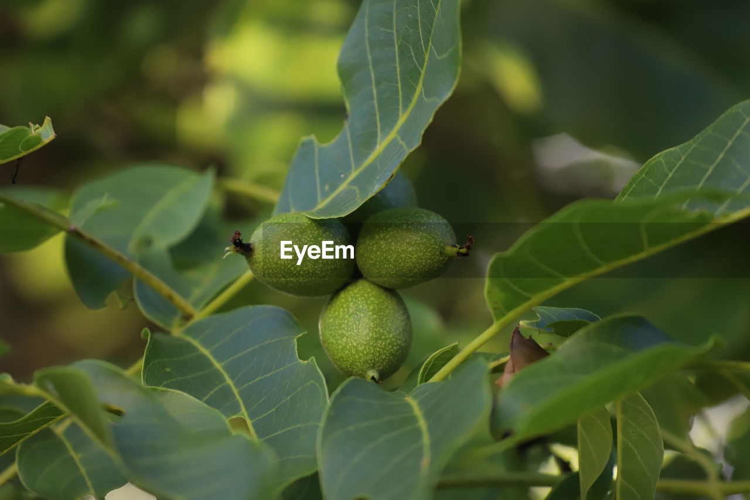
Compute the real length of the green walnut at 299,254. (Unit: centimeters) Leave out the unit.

4.0

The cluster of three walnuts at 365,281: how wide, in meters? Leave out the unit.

0.070

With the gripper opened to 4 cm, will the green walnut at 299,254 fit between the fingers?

Yes

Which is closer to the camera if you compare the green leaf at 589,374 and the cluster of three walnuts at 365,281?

green leaf

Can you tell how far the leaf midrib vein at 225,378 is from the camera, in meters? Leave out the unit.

0.338

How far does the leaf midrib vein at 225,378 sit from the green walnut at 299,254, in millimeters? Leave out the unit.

48

